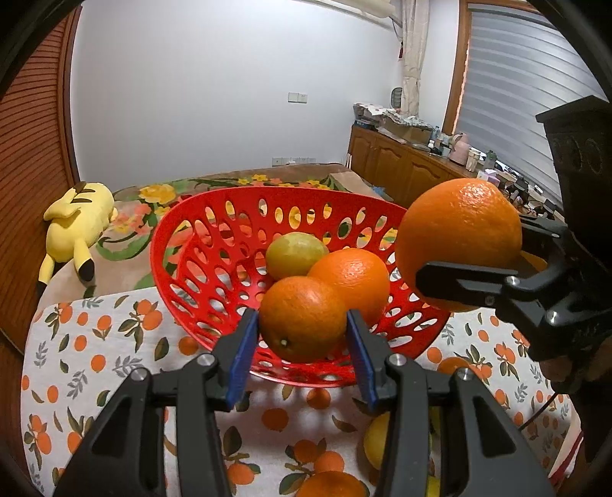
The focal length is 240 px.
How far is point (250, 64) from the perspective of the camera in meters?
1.348

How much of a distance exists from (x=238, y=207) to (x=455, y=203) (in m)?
0.216

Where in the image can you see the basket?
(184,245)

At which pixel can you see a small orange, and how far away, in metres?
(303, 319), 0.100 metres

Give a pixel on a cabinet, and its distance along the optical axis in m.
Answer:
[402, 172], 1.604 m

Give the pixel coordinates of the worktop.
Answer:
[77, 344]

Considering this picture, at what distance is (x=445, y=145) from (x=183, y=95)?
206.0 cm

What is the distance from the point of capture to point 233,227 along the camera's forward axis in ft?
0.819

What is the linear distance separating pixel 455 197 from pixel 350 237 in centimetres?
18.2

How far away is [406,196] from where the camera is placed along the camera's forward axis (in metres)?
1.623

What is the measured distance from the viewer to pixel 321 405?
0.552 feet

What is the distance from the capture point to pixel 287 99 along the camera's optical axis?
1665mm

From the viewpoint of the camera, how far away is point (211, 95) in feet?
4.605

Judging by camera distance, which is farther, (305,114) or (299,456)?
(305,114)

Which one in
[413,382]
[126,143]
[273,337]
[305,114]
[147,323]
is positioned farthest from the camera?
[305,114]

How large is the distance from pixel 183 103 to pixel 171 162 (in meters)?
0.498

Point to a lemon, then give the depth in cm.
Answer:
[297,254], 23.4 cm

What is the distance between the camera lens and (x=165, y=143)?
1484mm

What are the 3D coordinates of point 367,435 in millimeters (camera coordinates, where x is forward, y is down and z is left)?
(128, 131, -45)

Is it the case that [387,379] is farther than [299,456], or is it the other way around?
[299,456]

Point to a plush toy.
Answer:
[77,226]

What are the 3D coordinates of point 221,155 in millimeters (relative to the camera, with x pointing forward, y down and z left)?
(1772, -828, 699)

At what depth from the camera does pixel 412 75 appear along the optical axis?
144.7 centimetres
